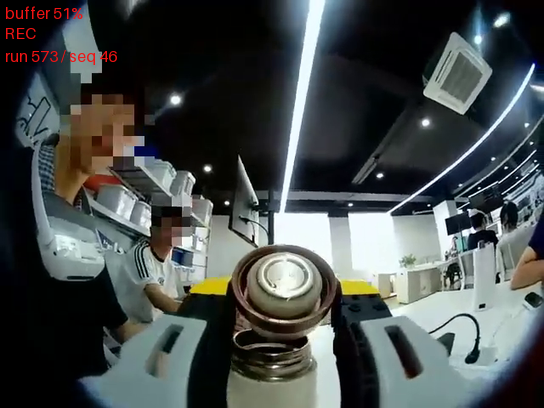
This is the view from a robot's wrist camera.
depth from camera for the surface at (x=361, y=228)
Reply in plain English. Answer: The range from the camera to the surface at (x=361, y=228) is 4.79m.
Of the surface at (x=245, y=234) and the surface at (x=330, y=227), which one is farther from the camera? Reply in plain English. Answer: Checking the surface at (x=330, y=227) against the surface at (x=245, y=234), the farther from the camera turns out to be the surface at (x=330, y=227).
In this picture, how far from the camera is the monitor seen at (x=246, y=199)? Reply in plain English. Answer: Along the camera's viewing axis, the monitor seen at (x=246, y=199) is 0.90m out.
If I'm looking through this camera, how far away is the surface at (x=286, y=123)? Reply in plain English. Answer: The surface at (x=286, y=123) has a depth from the camera of 2.47m.
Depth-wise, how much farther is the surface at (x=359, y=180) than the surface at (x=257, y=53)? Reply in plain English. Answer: Relative to the camera, the surface at (x=359, y=180) is deeper than the surface at (x=257, y=53) by 2.38m.
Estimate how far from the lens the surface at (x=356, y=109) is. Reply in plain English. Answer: The depth of the surface at (x=356, y=109) is 2.15m.
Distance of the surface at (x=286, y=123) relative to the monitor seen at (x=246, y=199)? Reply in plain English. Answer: The monitor seen at (x=246, y=199) and the surface at (x=286, y=123) sit about 1.93m from each other.
